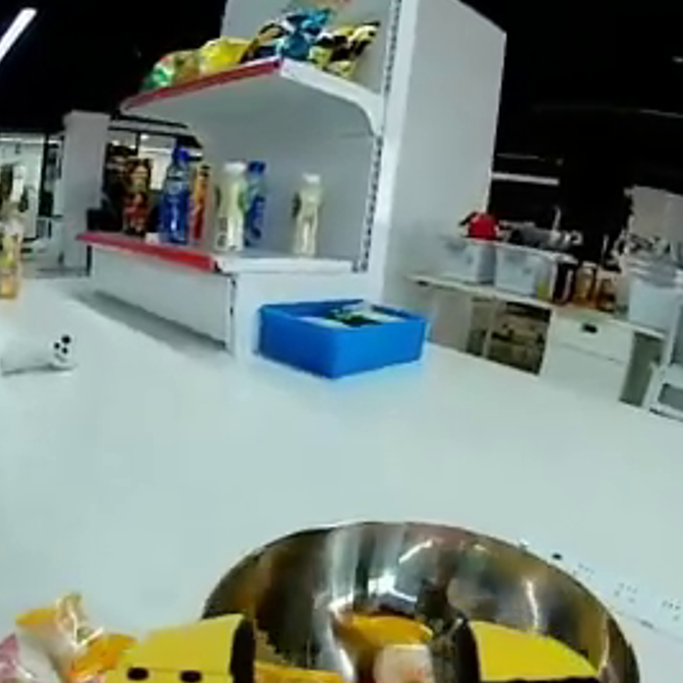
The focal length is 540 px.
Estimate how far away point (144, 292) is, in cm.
115.2
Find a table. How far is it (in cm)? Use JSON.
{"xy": [136, 454], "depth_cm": 53.3}
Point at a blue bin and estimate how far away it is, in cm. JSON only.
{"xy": [346, 341], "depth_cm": 87.7}
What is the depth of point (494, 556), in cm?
28.8
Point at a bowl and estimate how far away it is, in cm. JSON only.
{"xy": [551, 610], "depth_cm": 25.3}
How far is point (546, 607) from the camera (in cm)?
25.6
